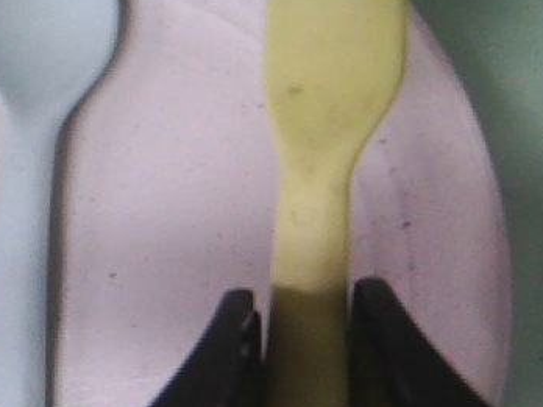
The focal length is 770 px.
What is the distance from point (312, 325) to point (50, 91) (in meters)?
0.104

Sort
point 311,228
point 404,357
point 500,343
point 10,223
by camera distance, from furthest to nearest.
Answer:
point 10,223, point 500,343, point 311,228, point 404,357

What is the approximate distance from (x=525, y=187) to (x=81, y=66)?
0.365 ft

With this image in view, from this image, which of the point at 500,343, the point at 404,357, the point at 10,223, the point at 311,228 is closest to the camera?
the point at 404,357

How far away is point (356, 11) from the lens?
0.126 meters

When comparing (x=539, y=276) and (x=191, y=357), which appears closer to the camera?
(x=191, y=357)

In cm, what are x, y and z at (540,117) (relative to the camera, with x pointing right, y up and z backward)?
(6.6, 2.1, -18.5)

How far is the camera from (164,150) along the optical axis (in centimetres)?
18.9

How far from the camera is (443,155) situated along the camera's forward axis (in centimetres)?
16.9

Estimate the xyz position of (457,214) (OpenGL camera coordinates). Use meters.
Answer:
(0.041, -0.002, -0.169)

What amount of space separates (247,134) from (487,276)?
0.215 ft

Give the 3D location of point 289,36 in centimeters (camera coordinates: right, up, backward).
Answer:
(0.3, 2.8, -12.7)

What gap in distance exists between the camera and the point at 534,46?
186 mm

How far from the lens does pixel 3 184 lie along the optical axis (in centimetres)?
18.5

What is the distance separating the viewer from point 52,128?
185 millimetres

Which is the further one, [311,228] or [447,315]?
[447,315]

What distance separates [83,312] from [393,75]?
103 millimetres

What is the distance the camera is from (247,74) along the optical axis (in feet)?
0.614

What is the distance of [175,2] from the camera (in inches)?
7.44

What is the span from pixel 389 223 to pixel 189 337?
55 millimetres

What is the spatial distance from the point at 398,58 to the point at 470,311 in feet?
0.221

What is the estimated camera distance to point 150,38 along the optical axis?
0.190 m

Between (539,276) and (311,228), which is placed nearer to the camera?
(311,228)
